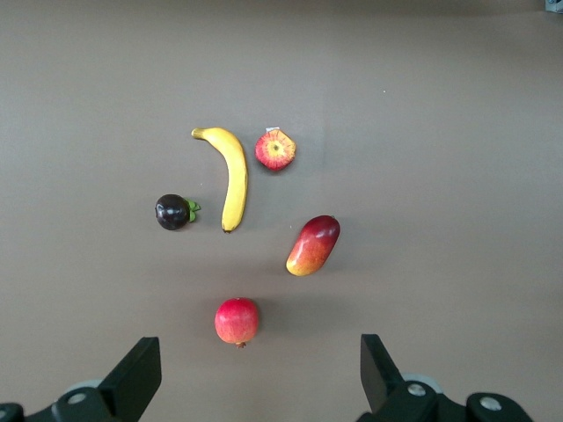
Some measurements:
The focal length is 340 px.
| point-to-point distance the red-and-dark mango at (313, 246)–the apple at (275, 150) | 17.3 centimeters |
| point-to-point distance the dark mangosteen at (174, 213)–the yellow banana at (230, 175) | 11.5 centimeters |
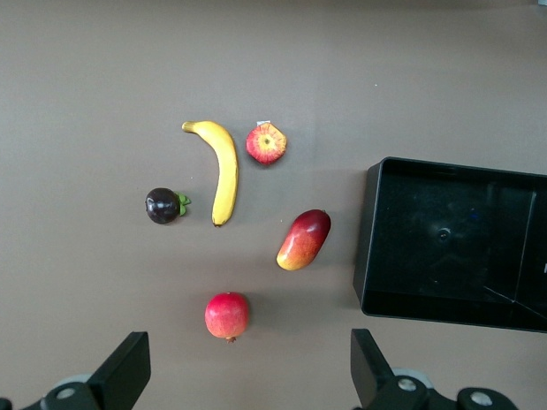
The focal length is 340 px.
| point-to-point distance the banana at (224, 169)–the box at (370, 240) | 26.9 centimeters |
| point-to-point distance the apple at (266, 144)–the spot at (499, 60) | 45.2 centimeters |
